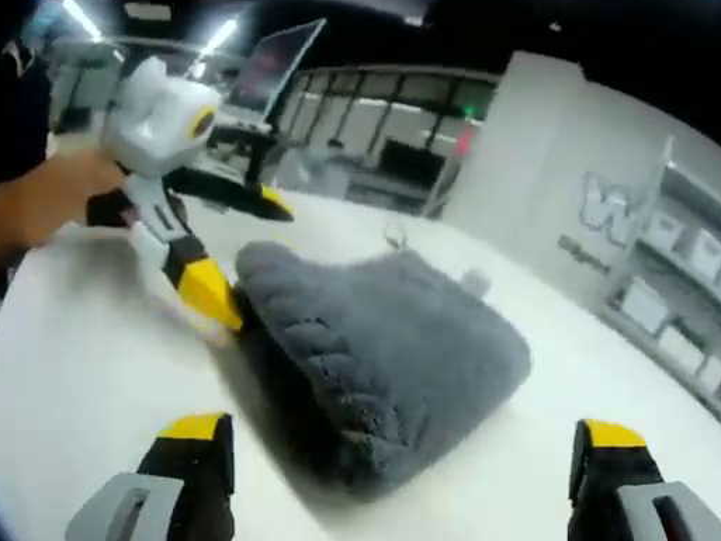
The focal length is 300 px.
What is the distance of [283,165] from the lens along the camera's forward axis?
2.576m

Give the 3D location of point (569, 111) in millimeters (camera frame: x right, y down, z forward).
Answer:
(1898, -1545, 1989)

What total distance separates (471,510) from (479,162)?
2.926m

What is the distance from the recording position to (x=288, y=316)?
0.443 feet

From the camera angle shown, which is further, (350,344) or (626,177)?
(626,177)

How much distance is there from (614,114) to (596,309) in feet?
6.146

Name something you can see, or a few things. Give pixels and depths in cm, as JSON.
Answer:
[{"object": "towel", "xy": [391, 344], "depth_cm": 14.1}]

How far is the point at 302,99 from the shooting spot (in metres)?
5.415

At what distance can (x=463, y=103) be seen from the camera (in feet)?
10.977

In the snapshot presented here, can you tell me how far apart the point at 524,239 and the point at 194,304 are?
278.9 centimetres

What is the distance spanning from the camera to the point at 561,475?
0.495ft

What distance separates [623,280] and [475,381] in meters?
2.489

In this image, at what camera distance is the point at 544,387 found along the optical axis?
0.268 metres

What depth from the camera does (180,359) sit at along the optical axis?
15.5cm

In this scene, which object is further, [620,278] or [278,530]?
[620,278]

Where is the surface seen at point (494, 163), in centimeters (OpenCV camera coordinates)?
(123.2, -102.9, 248.5)

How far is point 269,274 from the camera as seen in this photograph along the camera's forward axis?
152 mm

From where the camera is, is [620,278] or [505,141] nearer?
[620,278]
